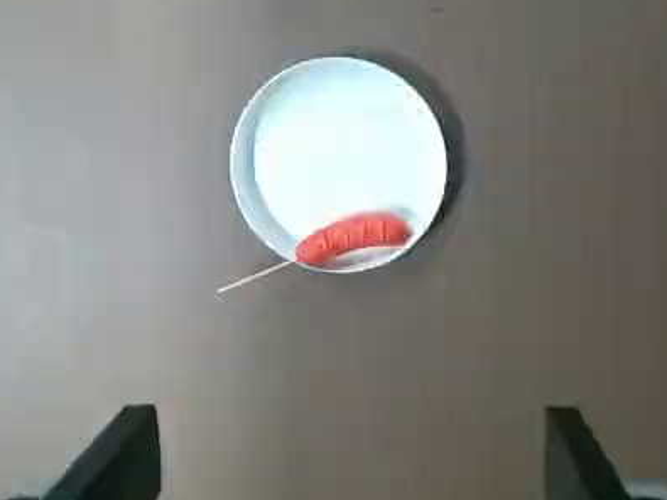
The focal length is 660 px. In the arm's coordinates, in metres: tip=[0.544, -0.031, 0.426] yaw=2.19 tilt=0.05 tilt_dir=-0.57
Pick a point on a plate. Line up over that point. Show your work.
Plate: pixel (335, 139)
Spot straight below the gripper: (408, 181)
Offset right in the image ≈ -0.064 m
Offset up in the image ≈ 0.037 m
Image right, in the arm's axes = (cos(yaw), sin(yaw)) = (cos(2.19), sin(2.19)) = (-0.580, 0.814)
Image up, in the arm's axes = (-sin(yaw), cos(yaw)) = (-0.814, -0.580)
Move = offset right × image right + offset up × image up = -0.064 × (-0.580, 0.814) + 0.037 × (-0.814, -0.580) = (0.007, -0.074) m
New position = tip + move = (0.544, -0.031) + (0.007, -0.074) = (0.551, -0.105) m
Distance to move = √(0.007² + (-0.074)²) = 0.074 m
Lined up before the move (within 0.02 m)? 0.074 ≥ 0.02, so no
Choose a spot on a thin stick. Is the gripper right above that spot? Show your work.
Thin stick: pixel (282, 264)
Spot straight below the gripper: (408, 181)
Offset right in the image ≈ -0.113 m
Offset up in the image ≈ -0.076 m
Image right, in the arm's axes = (cos(yaw), sin(yaw)) = (cos(2.19), sin(2.19)) = (-0.580, 0.814)
Image up, in the arm's axes = (-sin(yaw), cos(yaw)) = (-0.814, -0.580)
Move = offset right × image right + offset up × image up = -0.113 × (-0.580, 0.814) + (-0.076) × (-0.814, -0.580) = (0.127, -0.048) m
New position = tip + move = (0.544, -0.031) + (0.127, -0.048) = (0.671, -0.079) m
Distance to move = √(0.127² + (-0.048)²) = 0.136 m
Lined up (within 0.02 m)? 0.136 ≥ 0.02, so no
